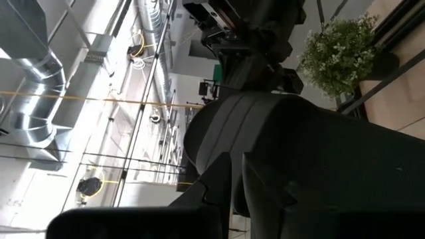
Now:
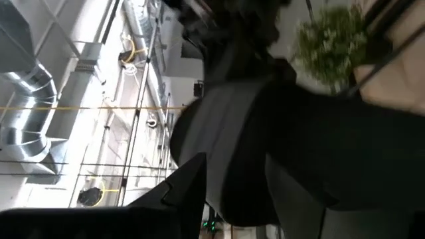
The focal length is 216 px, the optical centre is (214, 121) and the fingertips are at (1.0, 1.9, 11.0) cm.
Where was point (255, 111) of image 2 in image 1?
[270, 121]
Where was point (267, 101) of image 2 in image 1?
[281, 113]
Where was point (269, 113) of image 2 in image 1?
[282, 124]
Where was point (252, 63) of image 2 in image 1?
[264, 73]
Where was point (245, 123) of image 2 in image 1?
[260, 130]
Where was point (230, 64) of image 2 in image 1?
[247, 75]
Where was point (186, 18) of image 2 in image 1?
[206, 25]
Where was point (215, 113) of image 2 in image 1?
[232, 119]
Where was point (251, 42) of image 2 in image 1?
[266, 56]
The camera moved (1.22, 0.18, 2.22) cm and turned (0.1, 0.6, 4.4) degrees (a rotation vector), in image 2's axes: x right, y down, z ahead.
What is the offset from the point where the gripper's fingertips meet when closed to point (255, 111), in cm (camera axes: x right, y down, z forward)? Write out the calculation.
In image 1: (270, 121)
Lens distortion: small
With the camera's turn undone = (270, 121) rotated by (-0.1, -0.6, -4.4) degrees = (267, 117)
Parallax in x = 267 - 255 = 12 px
Pixels from centre = 267 - 214 = 53 px
Depth = (focal length * move right - pixels from centre * move ahead) / parallax = (216 * 1.22 - 53 * 2.22) / 12 = (263.52 - 117.66) / 12 = 145.86 / 12 = 12.2 cm
Right of the camera = (x - centre x) * depth / focal length = (255 - 214) * 12.2 / 216 = 2.3 cm
Down from the camera = (y - centre y) * depth / focal length = (111 - 121) * 12.2 / 216 = -0.6 cm
From the fingertips = (right, down, depth) - fingertips = (2.3, -0.6, 12.2) - (1.0, 1.9, 11.0) = (1.3, -2.5, 1.2) cm
Between the fingers? no
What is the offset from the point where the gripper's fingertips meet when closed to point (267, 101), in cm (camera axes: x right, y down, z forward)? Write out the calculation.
In image 1: (281, 113)
Lens distortion: small, but the shift is too small to rely on once the turn is undone
Depth ≈ 12.7 cm
Right of the camera = (x - centre x) * depth / focal length = (267 - 214) * 12.7 / 216 = 3.1 cm
Down from the camera = (y - centre y) * depth / focal length = (101 - 121) * 12.7 / 216 = -1.2 cm
From the fingertips = (right, down, depth) - fingertips = (3.1, -1.2, 12.7) - (1.0, 1.9, 11.0) = (2.1, -3.1, 1.7) cm
Between the fingers? no
